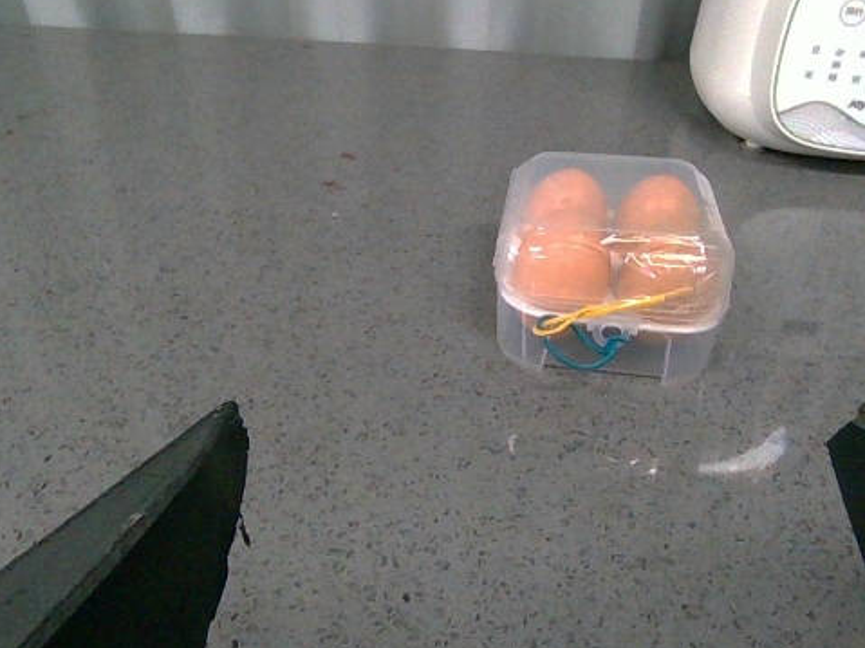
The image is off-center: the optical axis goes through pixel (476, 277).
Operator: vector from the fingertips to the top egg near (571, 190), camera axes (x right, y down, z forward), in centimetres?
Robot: 3.6, -6.2, 23.6
